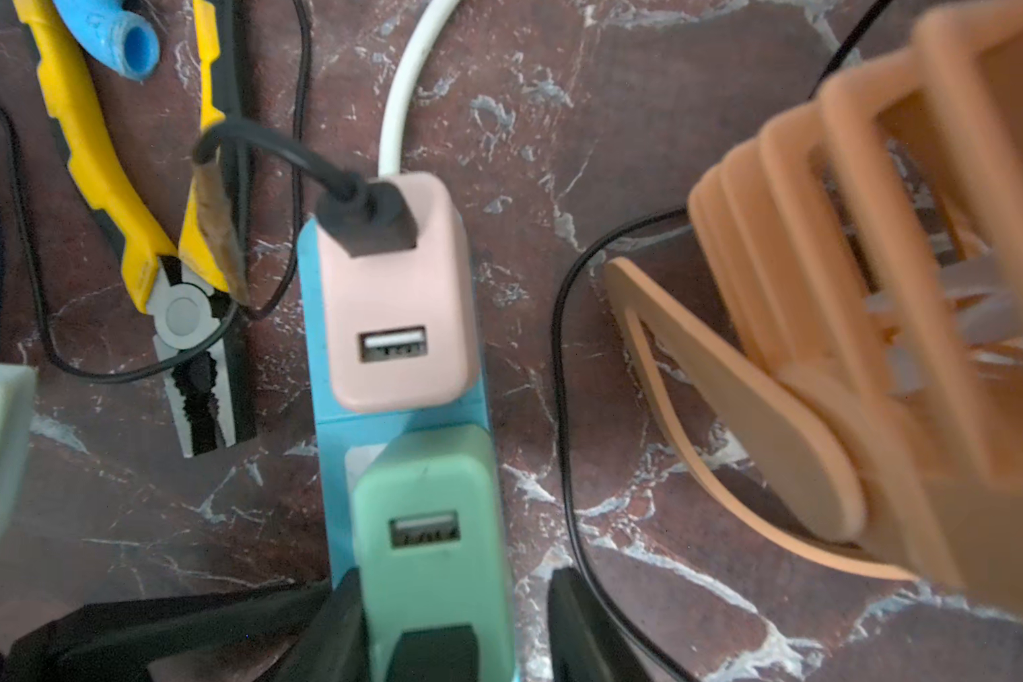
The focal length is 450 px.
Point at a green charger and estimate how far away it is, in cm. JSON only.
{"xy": [425, 496], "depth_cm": 8.4}
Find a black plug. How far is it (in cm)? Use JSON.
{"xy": [371, 224], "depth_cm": 7.5}
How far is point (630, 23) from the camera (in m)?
0.15
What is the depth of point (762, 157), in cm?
6.4
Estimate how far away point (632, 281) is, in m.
0.12
